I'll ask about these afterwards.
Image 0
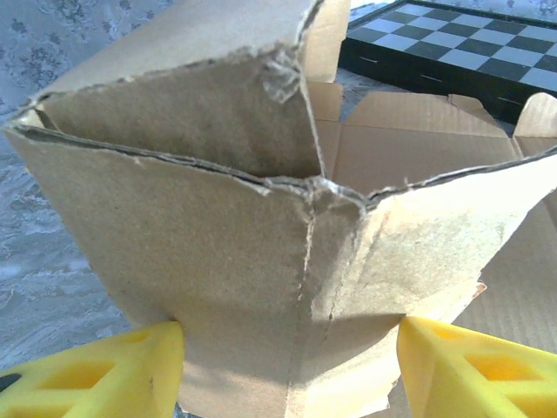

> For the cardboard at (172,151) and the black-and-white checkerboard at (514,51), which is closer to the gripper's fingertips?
The cardboard
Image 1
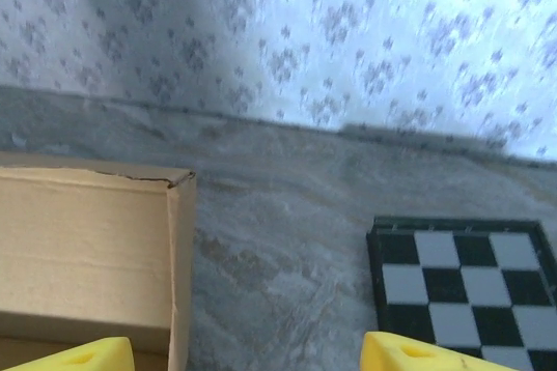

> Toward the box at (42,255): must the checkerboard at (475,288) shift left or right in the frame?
Left
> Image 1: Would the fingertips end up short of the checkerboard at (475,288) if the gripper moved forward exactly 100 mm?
Yes
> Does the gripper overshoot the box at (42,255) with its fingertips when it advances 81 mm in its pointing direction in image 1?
No
